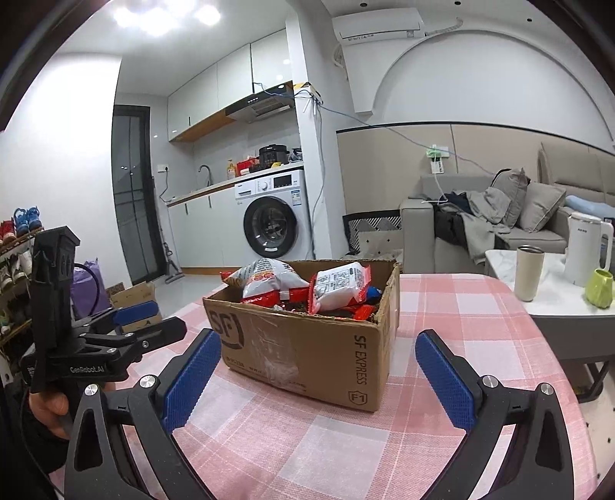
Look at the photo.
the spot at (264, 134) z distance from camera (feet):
8
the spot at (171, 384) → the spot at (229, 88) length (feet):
10
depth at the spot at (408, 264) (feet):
5
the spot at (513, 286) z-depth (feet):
2
